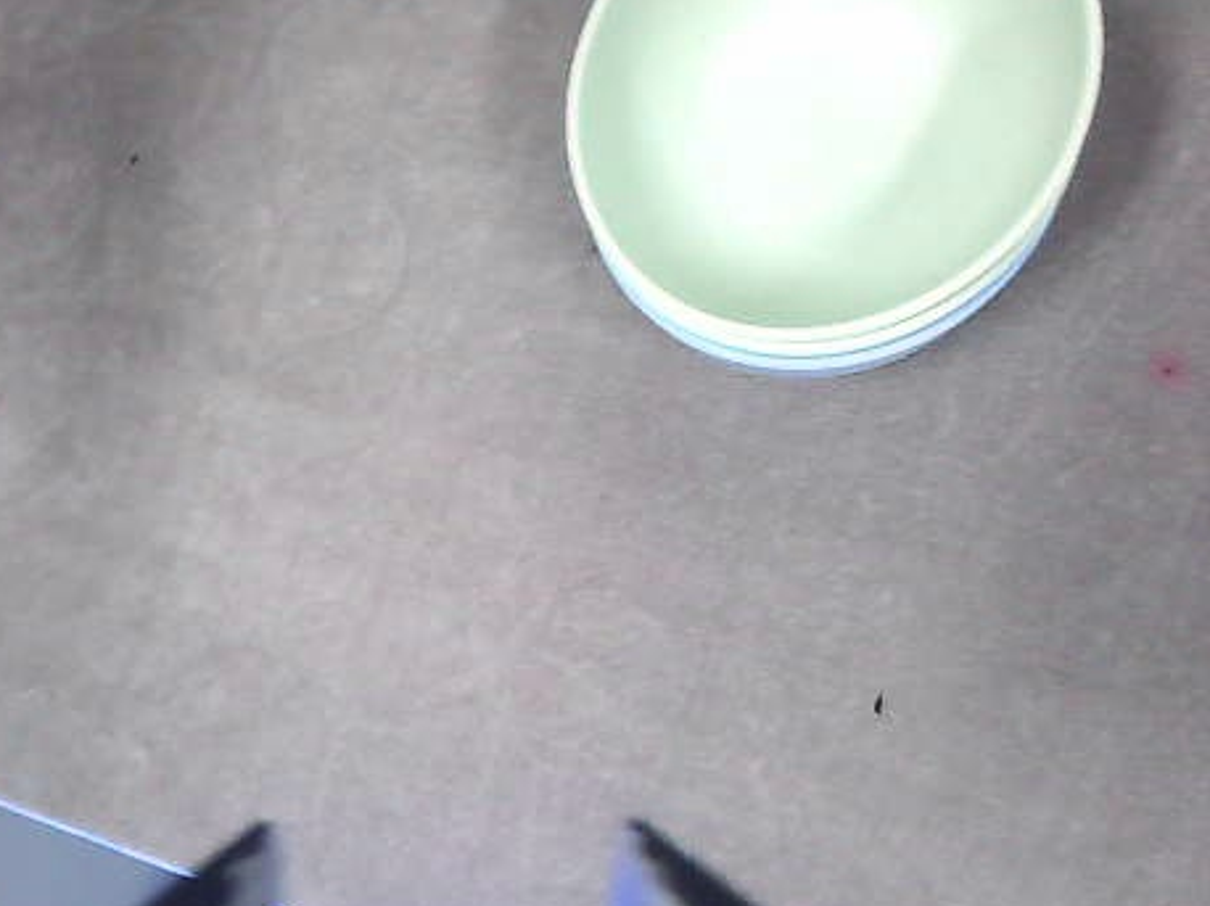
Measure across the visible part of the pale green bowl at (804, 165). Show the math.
Actual size: about 12.8 cm
Opposite edges: (571, 170), (1071, 170)
Size in the image = 1071 - 571 = 500 px
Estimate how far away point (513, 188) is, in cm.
43.0
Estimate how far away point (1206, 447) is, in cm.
35.9
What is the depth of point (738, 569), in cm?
39.0
